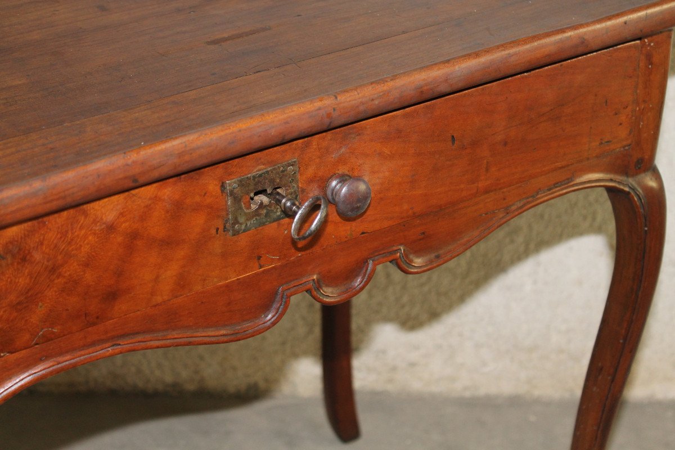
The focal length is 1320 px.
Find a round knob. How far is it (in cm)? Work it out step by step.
Pixel: (348, 194)
Edge pixels: (328, 180), (367, 207)
Apparent size = sqrt((367 - 328)^2 + (207 - 180)^2) = 47 px
Actual size: about 3.8 cm
Distance = focal length * actual size / apparent size = 1320 * 3.8 / 47 = 106.7 cm
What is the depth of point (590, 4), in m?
1.15
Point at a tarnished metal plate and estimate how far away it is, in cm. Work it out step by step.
Pixel: (254, 205)
Edge pixels: (228, 226), (297, 165)
Apparent size = sqrt((297 - 228)^2 + (226 - 165)^2) = 92 px
Actual size: about 7.2 cm
Distance = focal length * actual size / apparent size = 1320 * 7.2 / 92 = 103.3 cm
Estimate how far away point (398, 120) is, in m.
1.06
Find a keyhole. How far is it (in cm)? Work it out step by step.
Pixel: (257, 199)
Edge pixels: (242, 205), (283, 188)
Apparent size = sqrt((283 - 242)^2 + (205 - 188)^2) = 44 px
Actual size: about 3.5 cm
Distance = focal length * actual size / apparent size = 1320 * 3.5 / 44 = 105.0 cm
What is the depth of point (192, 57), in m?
1.09
